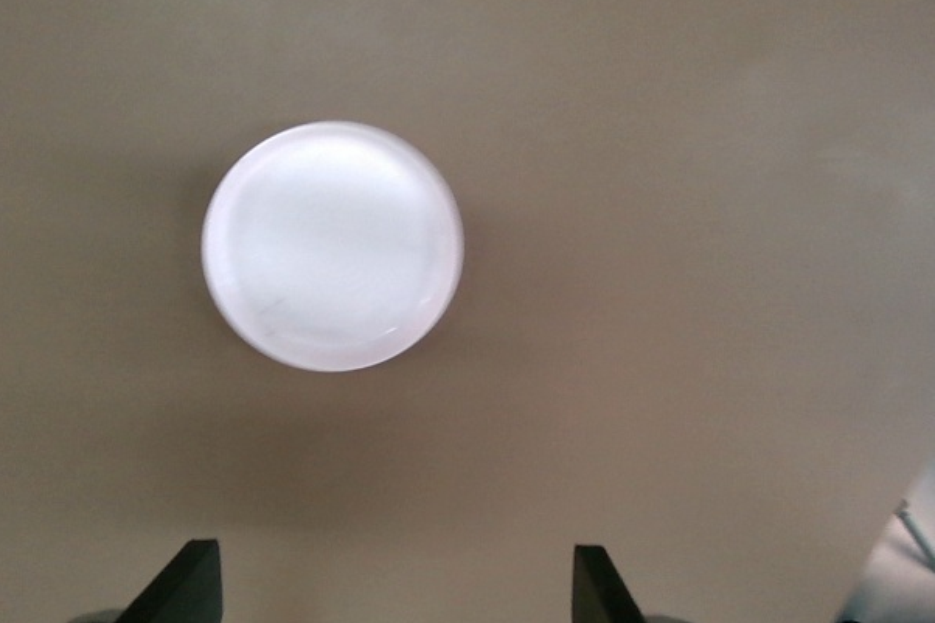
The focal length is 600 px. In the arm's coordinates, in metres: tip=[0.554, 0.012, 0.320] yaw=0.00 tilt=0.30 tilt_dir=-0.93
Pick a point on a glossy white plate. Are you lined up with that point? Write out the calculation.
Glossy white plate: at (333, 229)
Going straight down, the gripper lands at: (345, 274)
Error right in the picture ~ -0.007 m
Error up in the picture ~ 0.035 m
Picture right, in the arm's axes = (cos(yaw), sin(yaw)) = (cos(0.00), sin(0.00)) = (1.000, 0.000)
Picture up, in the arm's axes = (-sin(yaw), cos(yaw)) = (0.000, 1.000)
Move = error right * picture right + error up * picture up = -0.007 * (1.000, 0.000) + 0.035 * (0.000, 1.000) = (-0.007, 0.035) m
New position = tip + move = (0.554, 0.012) + (-0.007, 0.035) = (0.547, 0.047) m
Length of the move = sqrt((-0.007)**2 + 0.035**2) = 0.036 m
Lined up (within 0.02 m)? 0.036 >= 0.02, so no
